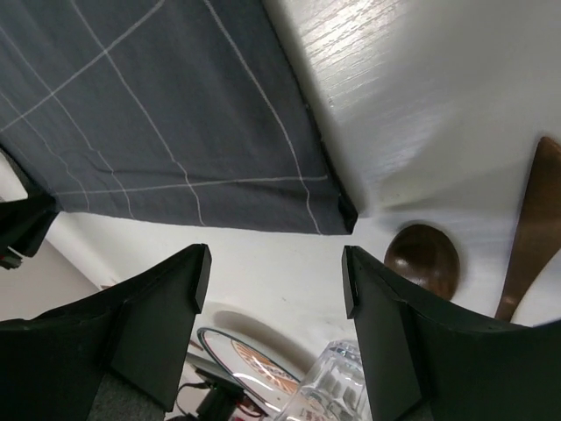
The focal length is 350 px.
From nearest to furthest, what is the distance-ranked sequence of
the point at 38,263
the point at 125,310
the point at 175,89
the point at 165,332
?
the point at 125,310 < the point at 165,332 < the point at 175,89 < the point at 38,263

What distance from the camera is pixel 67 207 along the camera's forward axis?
1.421 feet

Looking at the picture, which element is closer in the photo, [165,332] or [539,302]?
[165,332]

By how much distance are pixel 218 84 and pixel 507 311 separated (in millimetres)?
158

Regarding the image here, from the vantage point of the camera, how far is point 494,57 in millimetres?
91

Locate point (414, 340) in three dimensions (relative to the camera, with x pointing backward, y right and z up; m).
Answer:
(-0.070, 0.026, -0.027)

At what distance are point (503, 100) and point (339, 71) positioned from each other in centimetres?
5.1

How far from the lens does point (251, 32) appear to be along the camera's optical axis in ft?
0.409

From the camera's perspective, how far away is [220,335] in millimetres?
408

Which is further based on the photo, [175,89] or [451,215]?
[175,89]

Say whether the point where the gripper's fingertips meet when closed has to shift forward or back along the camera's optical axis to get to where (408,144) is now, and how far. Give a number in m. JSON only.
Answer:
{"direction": "back", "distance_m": 0.027}

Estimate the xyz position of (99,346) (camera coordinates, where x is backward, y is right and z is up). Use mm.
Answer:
(-69, -38, -28)

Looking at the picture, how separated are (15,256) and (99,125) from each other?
30.3cm

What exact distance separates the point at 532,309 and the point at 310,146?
0.113m

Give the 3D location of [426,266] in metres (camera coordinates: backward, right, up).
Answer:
(-0.143, 0.057, -0.024)

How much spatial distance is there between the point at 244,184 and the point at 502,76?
127 millimetres

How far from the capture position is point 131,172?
0.261 m

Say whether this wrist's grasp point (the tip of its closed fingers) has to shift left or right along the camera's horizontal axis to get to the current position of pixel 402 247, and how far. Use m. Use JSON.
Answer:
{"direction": "right", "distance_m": 0.055}

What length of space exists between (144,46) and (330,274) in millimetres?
154

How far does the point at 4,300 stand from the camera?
690 mm

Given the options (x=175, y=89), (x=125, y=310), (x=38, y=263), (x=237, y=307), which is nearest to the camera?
(x=125, y=310)

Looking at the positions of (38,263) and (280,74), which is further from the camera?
(38,263)

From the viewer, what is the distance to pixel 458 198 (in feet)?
0.411

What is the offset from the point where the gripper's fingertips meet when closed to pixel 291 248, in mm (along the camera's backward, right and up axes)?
(-61, 8, -6)

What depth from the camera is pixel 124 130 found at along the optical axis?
0.221 m

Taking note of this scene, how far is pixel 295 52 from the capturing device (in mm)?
122

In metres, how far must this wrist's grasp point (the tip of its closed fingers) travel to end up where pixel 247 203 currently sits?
0.054
